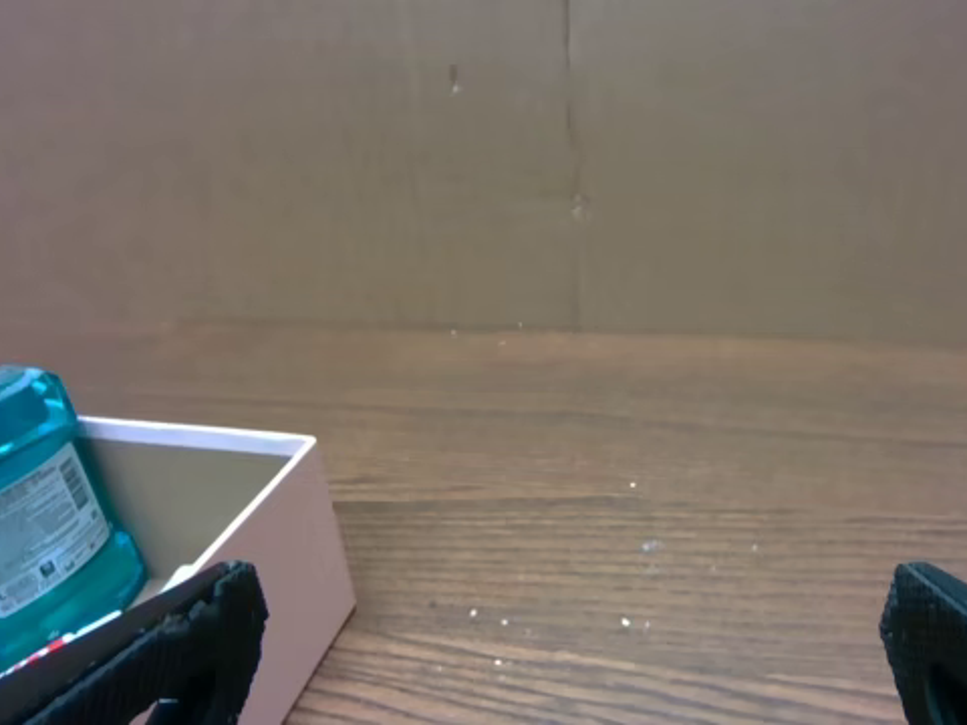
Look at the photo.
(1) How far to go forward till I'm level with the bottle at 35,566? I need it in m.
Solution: Approximately 0.152 m
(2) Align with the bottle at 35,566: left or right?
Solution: Left
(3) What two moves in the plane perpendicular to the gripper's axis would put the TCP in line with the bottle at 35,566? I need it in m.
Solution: Left by 0.238 m and down by 0.134 m
